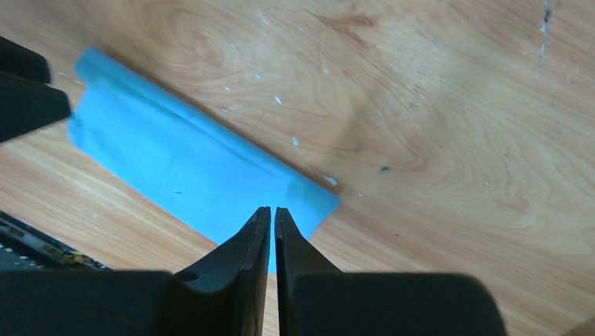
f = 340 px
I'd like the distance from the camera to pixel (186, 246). 201 mm
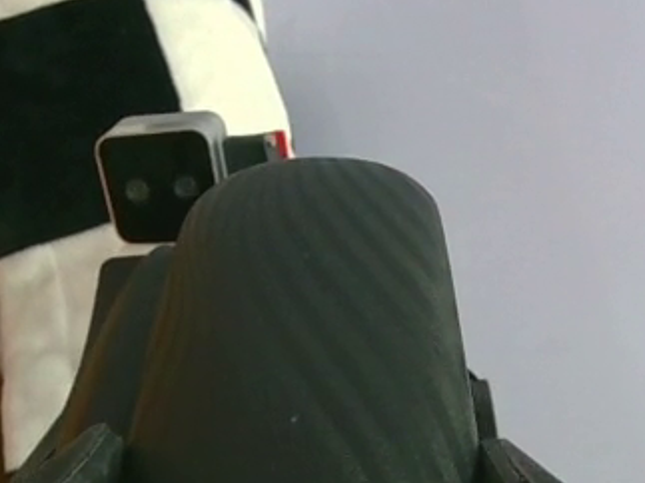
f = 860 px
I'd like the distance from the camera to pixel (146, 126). 304 mm
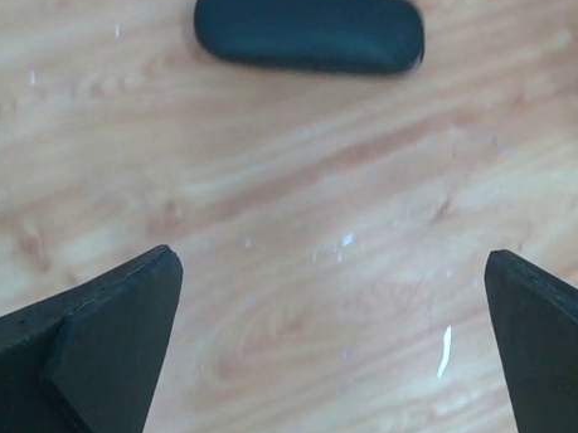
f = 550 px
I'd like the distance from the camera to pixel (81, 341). 96 mm
